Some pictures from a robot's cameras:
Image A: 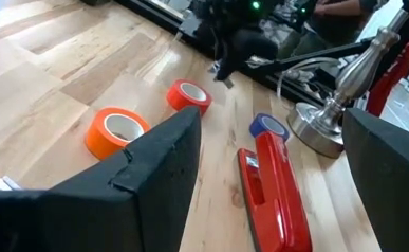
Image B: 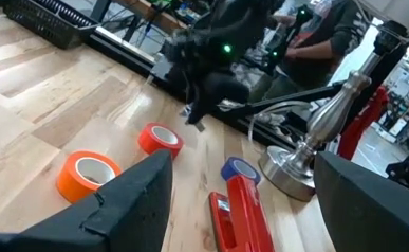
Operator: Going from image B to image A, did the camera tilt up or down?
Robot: Down.
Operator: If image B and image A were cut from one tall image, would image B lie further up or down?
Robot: Up.
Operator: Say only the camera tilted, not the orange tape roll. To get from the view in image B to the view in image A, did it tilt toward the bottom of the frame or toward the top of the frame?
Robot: Toward the bottom of the frame.
